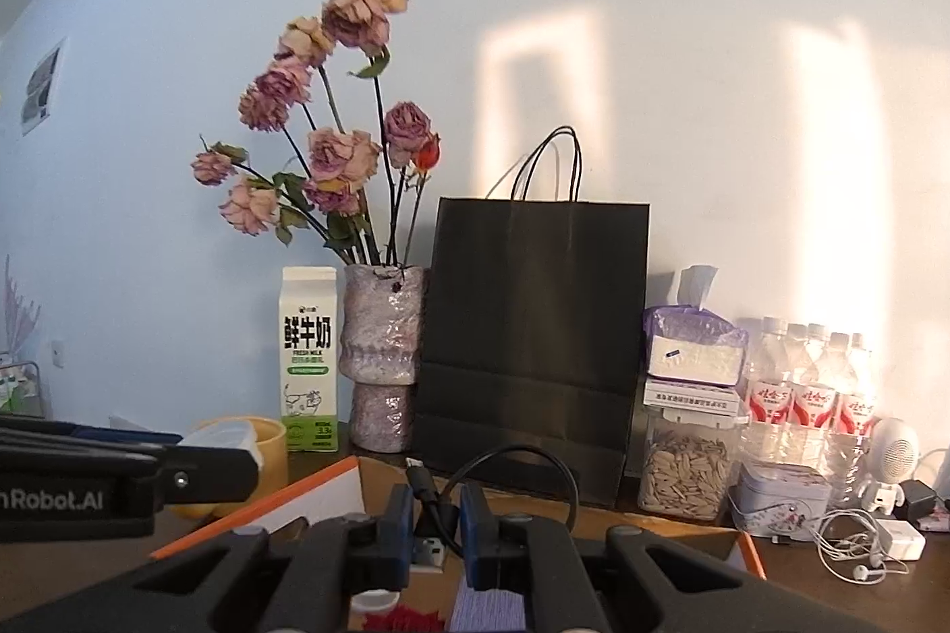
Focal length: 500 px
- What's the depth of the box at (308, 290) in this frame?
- 0.60 meters from the camera.
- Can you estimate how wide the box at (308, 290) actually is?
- 0.07 meters, roughly.
